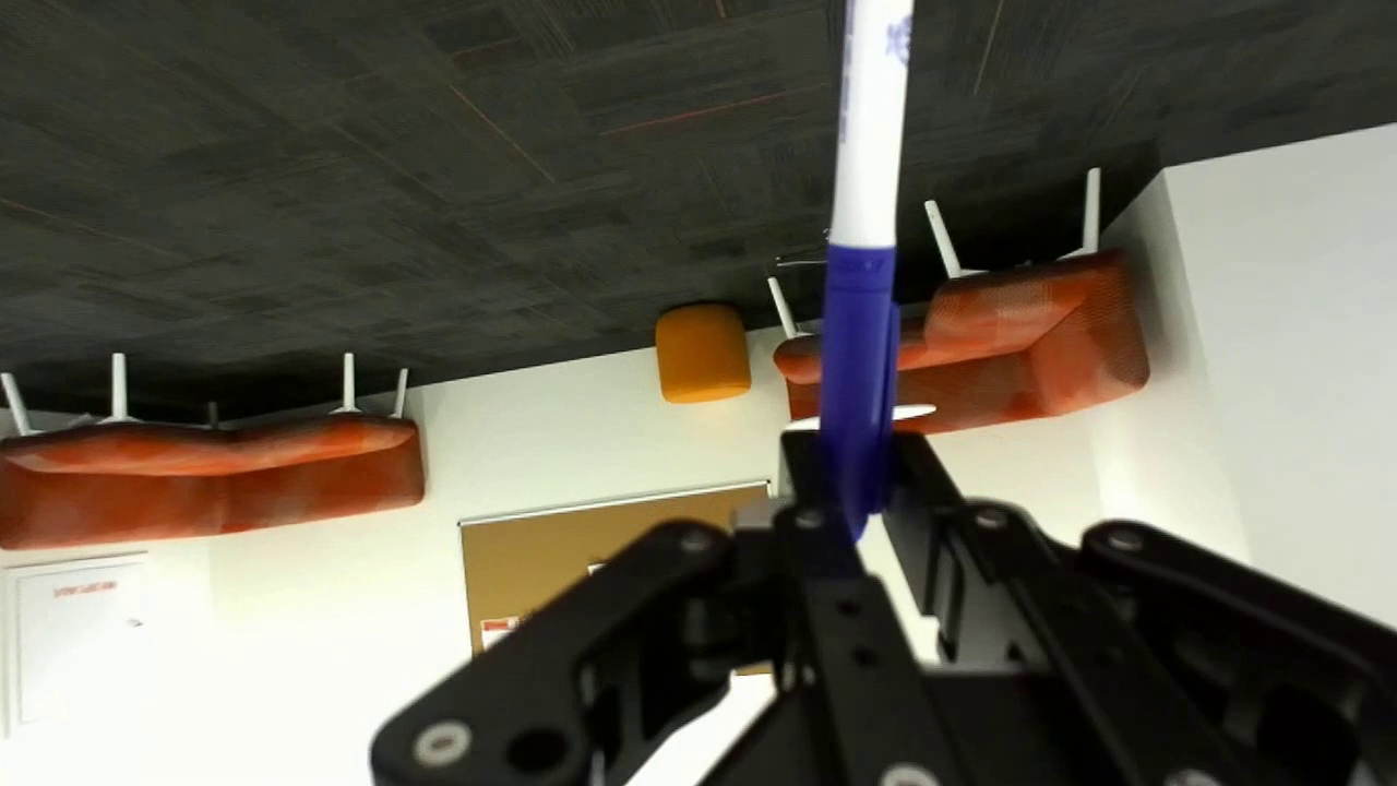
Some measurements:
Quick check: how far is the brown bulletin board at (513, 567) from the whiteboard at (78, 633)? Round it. ~92 inches
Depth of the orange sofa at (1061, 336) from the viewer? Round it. ~138 inches
